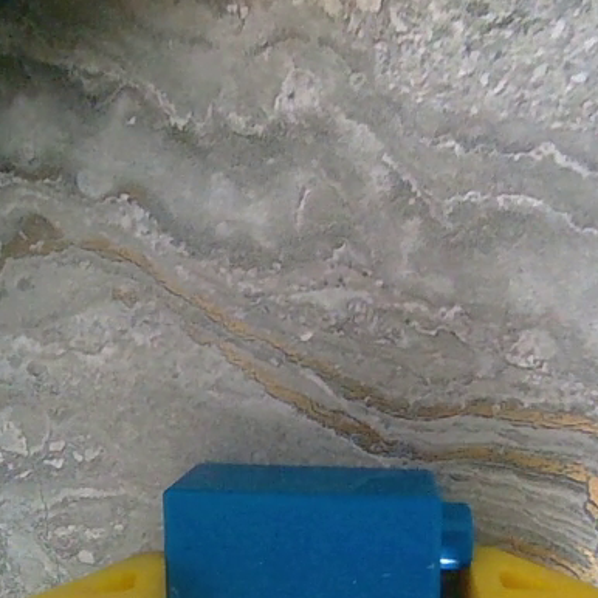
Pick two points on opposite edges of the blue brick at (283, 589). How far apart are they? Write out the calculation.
True size ≈ 3.8 cm
Edges: (166, 585), (440, 595)
Size in the image = √((440 − 166)² + (595 − 585)²) = 274 px
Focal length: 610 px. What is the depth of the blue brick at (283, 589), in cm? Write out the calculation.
Depth = focal length × true size ÷ size in the image = 610 × 3.8 ÷ 274 = 8.5 cm
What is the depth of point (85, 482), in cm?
10.4
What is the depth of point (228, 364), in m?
0.10
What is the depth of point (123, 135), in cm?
9.8
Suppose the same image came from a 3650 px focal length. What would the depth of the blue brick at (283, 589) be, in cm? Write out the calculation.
Depth = focal length × true size ÷ size in the image = 3650 × 3.8 ÷ 274 = 50.6 cm
